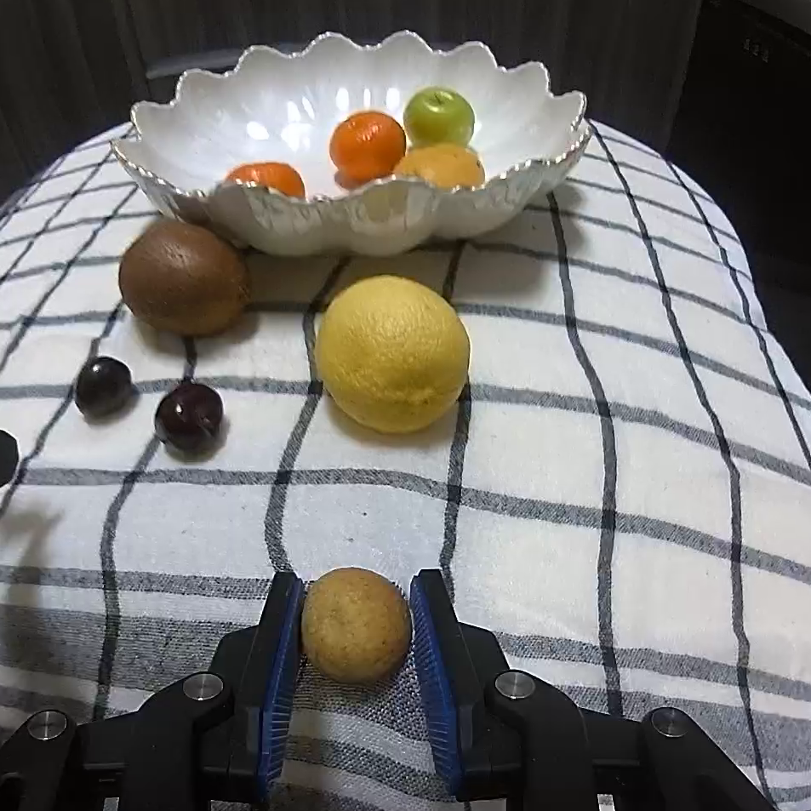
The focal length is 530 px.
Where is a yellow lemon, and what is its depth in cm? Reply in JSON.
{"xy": [391, 352], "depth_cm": 16.6}
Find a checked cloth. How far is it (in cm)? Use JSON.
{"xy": [633, 494], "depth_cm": 18.4}
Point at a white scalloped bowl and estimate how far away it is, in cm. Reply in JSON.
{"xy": [278, 106], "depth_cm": 34.4}
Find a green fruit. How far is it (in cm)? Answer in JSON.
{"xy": [439, 114], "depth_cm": 28.0}
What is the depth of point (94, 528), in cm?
18.4
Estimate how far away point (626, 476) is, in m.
0.188
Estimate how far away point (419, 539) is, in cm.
17.9
